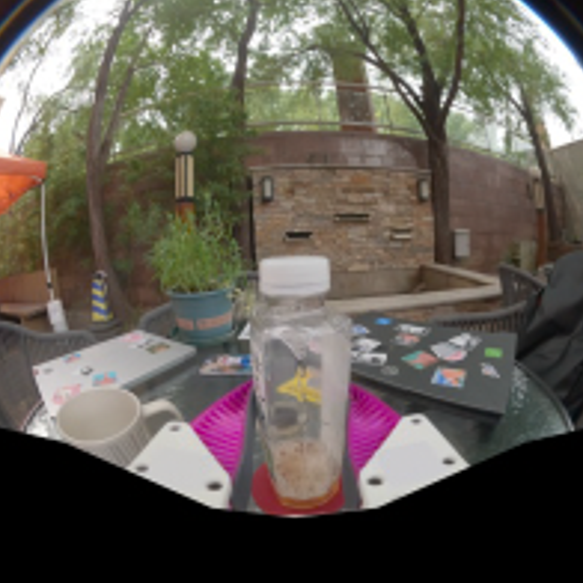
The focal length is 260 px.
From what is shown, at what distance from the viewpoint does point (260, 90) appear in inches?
108.68

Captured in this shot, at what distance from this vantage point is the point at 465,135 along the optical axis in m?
3.11

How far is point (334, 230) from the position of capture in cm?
318.8

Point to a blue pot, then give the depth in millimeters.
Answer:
(200, 301), 472 millimeters

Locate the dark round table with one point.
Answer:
[513, 397]

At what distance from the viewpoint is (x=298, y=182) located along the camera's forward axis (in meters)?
3.02

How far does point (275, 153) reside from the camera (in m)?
2.99

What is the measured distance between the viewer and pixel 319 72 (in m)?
2.79

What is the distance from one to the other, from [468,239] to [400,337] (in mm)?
4183

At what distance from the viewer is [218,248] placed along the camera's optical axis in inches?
19.72

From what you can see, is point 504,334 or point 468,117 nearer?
point 504,334

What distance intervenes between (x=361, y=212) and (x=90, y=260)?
12.178 ft

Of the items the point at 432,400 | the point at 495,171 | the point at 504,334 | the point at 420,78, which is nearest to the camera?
the point at 432,400

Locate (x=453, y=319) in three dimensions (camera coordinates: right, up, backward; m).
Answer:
(0.458, -0.085, -0.631)

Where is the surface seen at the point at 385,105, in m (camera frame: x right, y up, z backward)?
(1.417, 2.805, -2.990)

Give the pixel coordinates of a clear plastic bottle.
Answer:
(301, 343)

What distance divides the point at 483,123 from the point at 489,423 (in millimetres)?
5631

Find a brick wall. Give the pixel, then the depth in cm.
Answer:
(349, 203), 314.3 cm

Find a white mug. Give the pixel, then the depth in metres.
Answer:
(96, 417), 0.176 metres

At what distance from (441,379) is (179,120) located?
3.39 meters

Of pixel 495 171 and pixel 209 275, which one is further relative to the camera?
pixel 495 171

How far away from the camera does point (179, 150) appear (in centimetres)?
217.2
